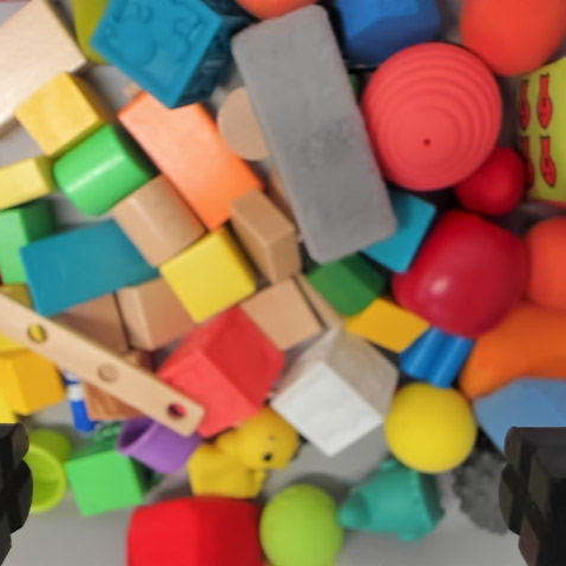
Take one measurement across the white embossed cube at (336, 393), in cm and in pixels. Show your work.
True span ≈ 7.6 cm
Edge pixels: (300, 433), (376, 351)
Apparent span = √((376 − 300)² + (433 − 351)²) = 112 px
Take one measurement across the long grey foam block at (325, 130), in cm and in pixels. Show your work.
True span ≈ 5.1 cm
Edge pixels: (272, 150), (360, 118)
Apparent span = √((360 − 272)² + (150 − 118)²) = 94 px
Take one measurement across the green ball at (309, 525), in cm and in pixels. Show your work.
True span ≈ 5.7 cm
Edge pixels: (261, 525), (339, 525)
Apparent span = 339 − 261 = 78 px
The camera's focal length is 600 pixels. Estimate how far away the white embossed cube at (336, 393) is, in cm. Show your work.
Depth = focal length × true span / apparent span = 600 × 7.6 / 112 = 40.7 cm
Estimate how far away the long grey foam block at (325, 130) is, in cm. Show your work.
Depth = focal length × true span / apparent span = 600 × 5.1 / 94 = 32.6 cm
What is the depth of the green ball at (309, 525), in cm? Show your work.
Depth = focal length × true span / apparent span = 600 × 5.7 / 78 = 43.8 cm
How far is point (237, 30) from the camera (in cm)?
32.6
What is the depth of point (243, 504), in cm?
44.7
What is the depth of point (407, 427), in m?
0.403
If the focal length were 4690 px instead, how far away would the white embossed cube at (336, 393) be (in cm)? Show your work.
Depth = focal length × true span / apparent span = 4690 × 7.6 / 112 = 318.2 cm
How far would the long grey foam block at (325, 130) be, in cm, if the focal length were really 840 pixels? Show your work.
Depth = focal length × true span / apparent span = 840 × 5.1 / 94 = 45.6 cm
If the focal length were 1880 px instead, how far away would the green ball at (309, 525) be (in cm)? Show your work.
Depth = focal length × true span / apparent span = 1880 × 5.7 / 78 = 137.4 cm
